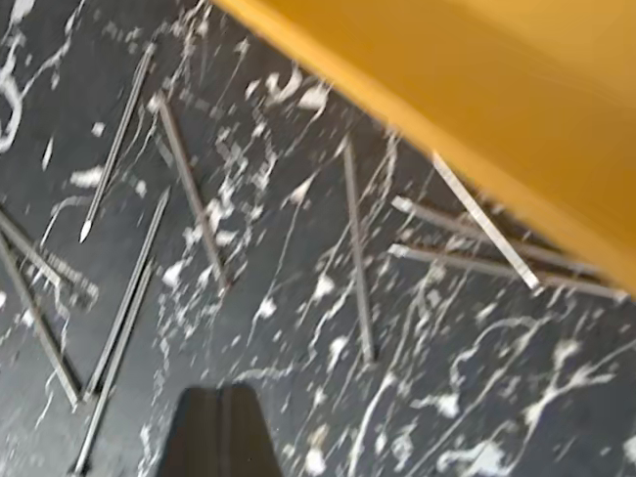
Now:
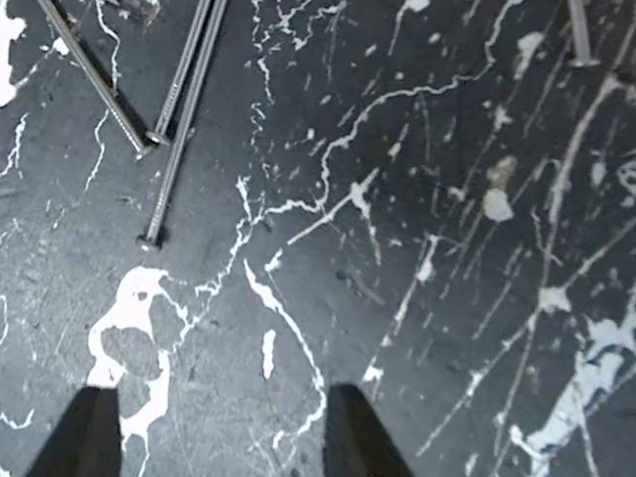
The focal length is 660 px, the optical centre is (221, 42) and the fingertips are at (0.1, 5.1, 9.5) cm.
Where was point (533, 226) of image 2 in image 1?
out of view
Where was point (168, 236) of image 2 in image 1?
[90, 468]
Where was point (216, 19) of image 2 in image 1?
[134, 309]
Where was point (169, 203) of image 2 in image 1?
[92, 443]
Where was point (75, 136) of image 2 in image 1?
[32, 386]
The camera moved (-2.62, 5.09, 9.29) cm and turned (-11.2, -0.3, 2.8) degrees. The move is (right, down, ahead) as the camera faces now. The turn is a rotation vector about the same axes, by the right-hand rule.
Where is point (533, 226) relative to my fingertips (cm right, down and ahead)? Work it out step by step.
In image 1: out of view, so can't triangulate
Estimated depth ≈ 15.4 cm
Right of the camera ≈ 7.3 cm
Down from the camera ≈ 4.0 cm
From the fingertips = (right, down, depth) - fingertips = (7.3, 4.0, 15.4) - (0.1, 5.1, 9.5) = (7.2, -1.1, 5.9) cm
Between the fingers? no
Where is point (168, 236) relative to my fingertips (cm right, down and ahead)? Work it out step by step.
In image 1: (90, 468)
Lens distortion: small, but non-square pixels can throw off triangulation
Estimated depth ≈ 17.0 cm
Right of the camera ≈ -1.3 cm
Down from the camera ≈ 4.7 cm
From the fingertips = (right, down, depth) - fingertips = (-1.3, 4.7, 17.0) - (0.1, 5.1, 9.5) = (-1.4, -0.4, 7.5) cm
Between the fingers? no
